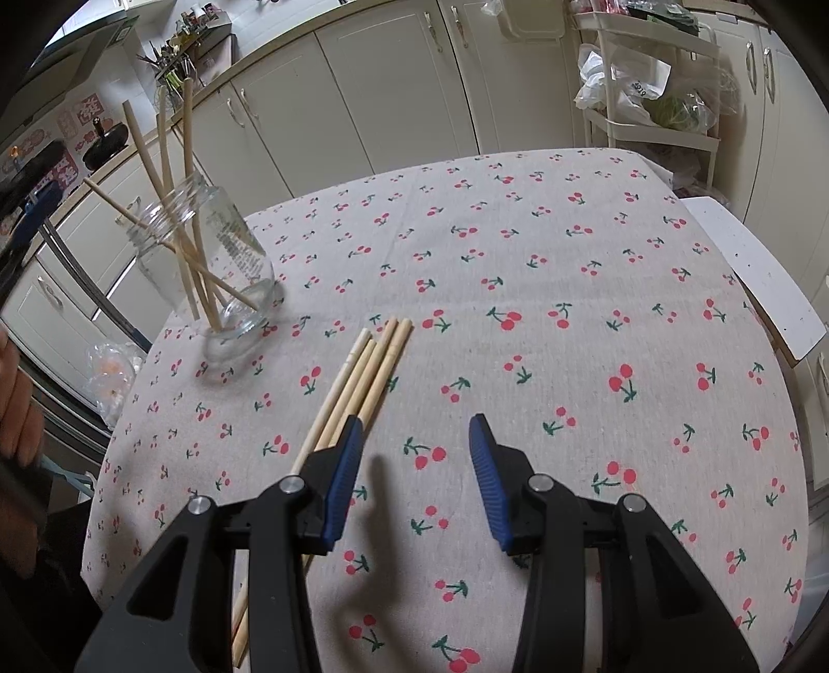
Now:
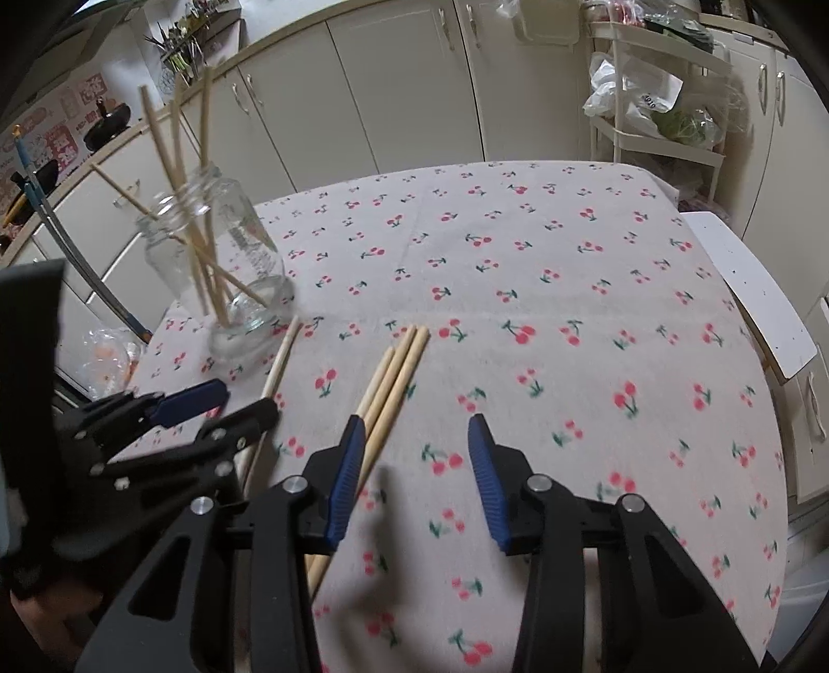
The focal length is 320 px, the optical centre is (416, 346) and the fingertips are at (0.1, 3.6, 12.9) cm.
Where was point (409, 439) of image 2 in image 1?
[391, 433]
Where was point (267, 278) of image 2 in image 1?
[258, 283]
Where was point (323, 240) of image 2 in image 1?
[312, 243]
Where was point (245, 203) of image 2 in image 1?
[231, 209]
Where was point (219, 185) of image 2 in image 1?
[204, 192]
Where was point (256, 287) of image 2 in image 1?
[247, 292]
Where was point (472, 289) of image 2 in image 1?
[457, 280]
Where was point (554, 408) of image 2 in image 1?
[544, 395]
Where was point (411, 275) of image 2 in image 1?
[396, 270]
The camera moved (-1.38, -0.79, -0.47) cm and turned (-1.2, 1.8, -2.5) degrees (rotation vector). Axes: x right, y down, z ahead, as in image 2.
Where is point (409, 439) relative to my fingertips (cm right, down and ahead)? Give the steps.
Match in image 1: (391, 433)
Lens distortion: small
Corrected for the turn = (391, 433) rotated by (1.2, -1.8, 2.5) degrees = (377, 425)
Parallax in x = 377 − 409 = -32 px
Pixels from centre = 377 − 416 = -39 px
Depth = (focal length × move right − pixels from centre × move ahead) ÷ parallax = (320 × (-1.38) − (-39) × (-0.47)) ÷ (-32) = (-441.6 − 18.33) ÷ (-32) = -459.93 ÷ (-32) = 14.4 cm
Right of the camera = (x − centre x) × depth ÷ focal length = (409 − 416) × 14.4 ÷ 320 = -0.3 cm
Down from the camera = (y − centre y) × depth ÷ focal length = (439 − 346) × 14.4 ÷ 320 = 4.2 cm
Offset = (right, down, depth) − fingertips = (-0.3, 4.2, 14.4) − (0.1, 3.6, 12.9) = (-0.4, 0.6, 1.5) cm
Is that point where the fingertips would close? maybe
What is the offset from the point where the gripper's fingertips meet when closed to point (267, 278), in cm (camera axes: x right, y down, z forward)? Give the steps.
Match in image 1: (258, 283)
Lens distortion: too large to triangulate
Depth by eye ≈ 20.0 cm
Right of the camera ≈ -10.3 cm
Down from the camera ≈ -4.7 cm
Offset = (right, down, depth) − fingertips = (-10.3, -4.7, 20.0) − (0.1, 3.6, 12.9) = (-10.4, -8.3, 7.1) cm
Is that point where the fingertips would close? no
